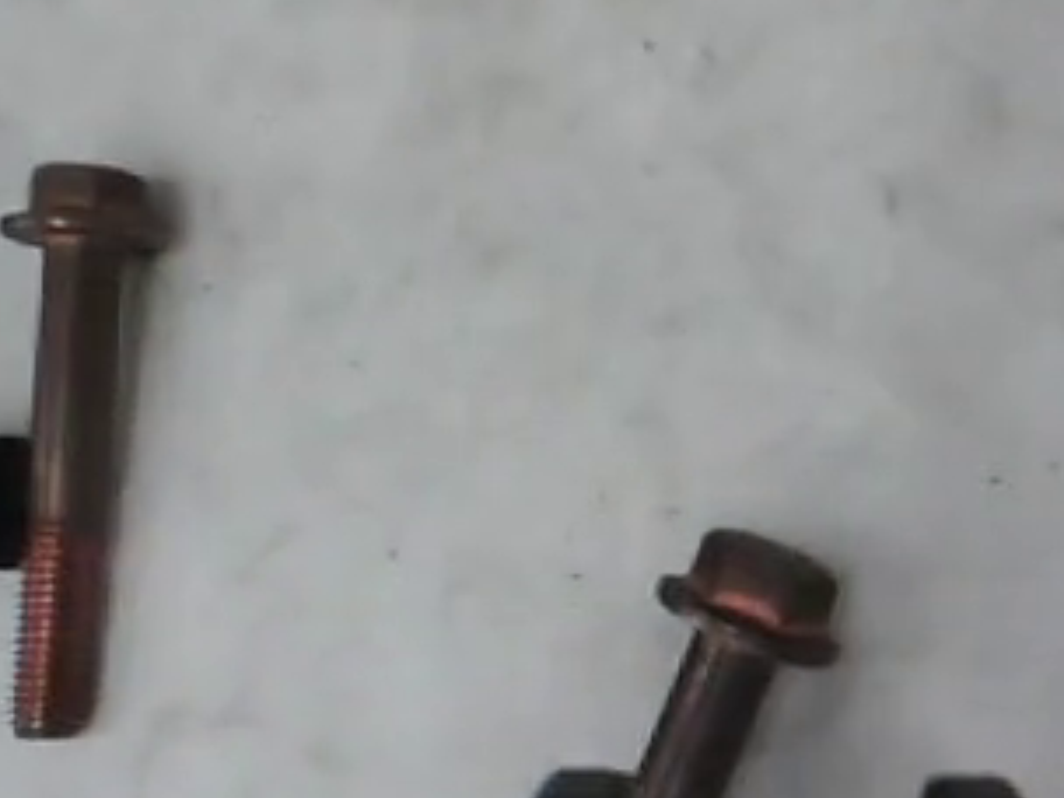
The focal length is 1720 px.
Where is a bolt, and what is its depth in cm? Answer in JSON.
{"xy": [92, 222], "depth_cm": 22.0}
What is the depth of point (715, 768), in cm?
18.1
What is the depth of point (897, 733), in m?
0.184
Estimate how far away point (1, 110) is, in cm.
24.9
